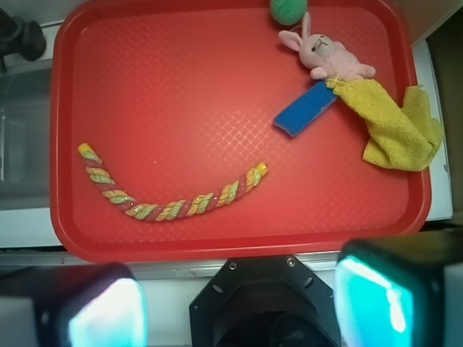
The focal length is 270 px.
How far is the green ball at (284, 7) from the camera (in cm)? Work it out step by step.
Actual size ≈ 4.0 cm
Endpoints: (269, 7), (306, 7)
Size in the image = 306 − 269 = 37 px
Depth = focal length × actual size ÷ size in the image = 270 × 4.0 ÷ 37 = 29.2 cm
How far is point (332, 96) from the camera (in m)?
0.278
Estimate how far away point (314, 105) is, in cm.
27.9
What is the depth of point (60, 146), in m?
0.279
